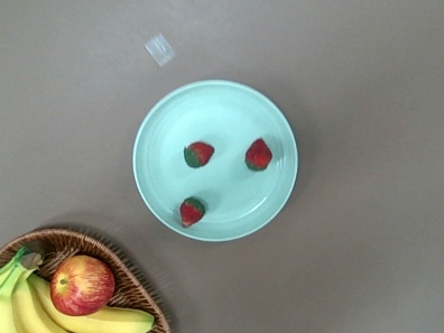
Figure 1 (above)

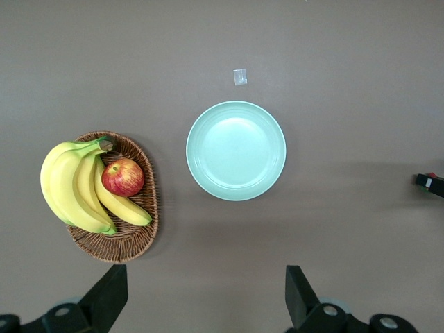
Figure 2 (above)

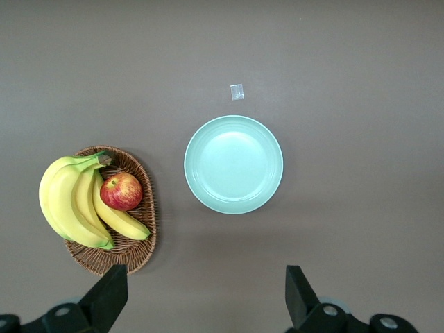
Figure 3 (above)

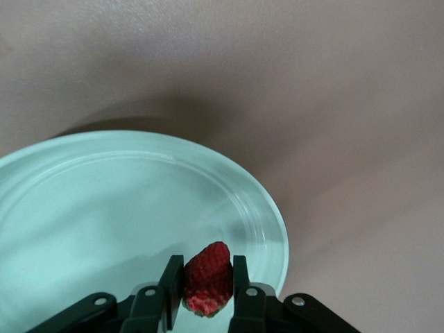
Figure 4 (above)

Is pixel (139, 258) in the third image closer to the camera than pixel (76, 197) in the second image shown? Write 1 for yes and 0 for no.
0

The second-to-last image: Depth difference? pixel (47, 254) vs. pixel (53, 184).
0.132 meters

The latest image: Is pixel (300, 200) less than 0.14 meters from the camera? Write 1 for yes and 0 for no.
0

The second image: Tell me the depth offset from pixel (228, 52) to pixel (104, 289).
-0.404 meters

